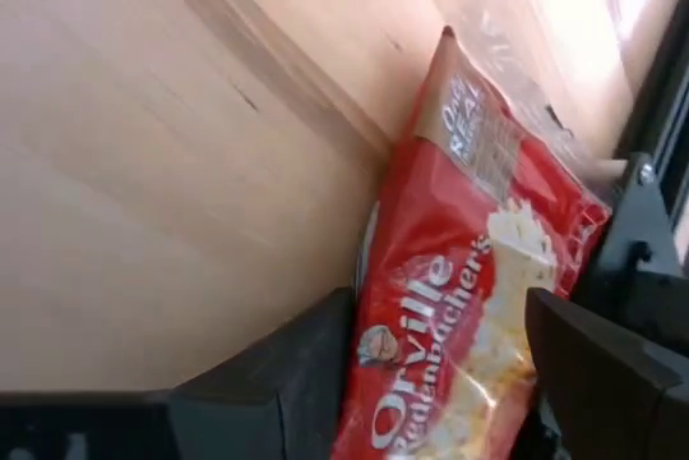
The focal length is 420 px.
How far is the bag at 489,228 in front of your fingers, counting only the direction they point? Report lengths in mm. 14 mm from the fingertips.
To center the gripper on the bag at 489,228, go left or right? Confirmed: right.
